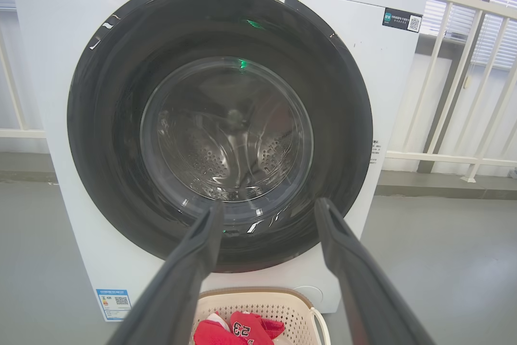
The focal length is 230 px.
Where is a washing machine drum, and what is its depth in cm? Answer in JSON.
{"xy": [219, 113], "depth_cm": 42.7}
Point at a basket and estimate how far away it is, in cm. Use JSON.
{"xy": [281, 304], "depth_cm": 56.6}
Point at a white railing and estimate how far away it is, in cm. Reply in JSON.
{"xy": [21, 132], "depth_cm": 111.7}
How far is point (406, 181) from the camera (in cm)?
153.1
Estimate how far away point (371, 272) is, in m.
0.064
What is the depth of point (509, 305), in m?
0.745
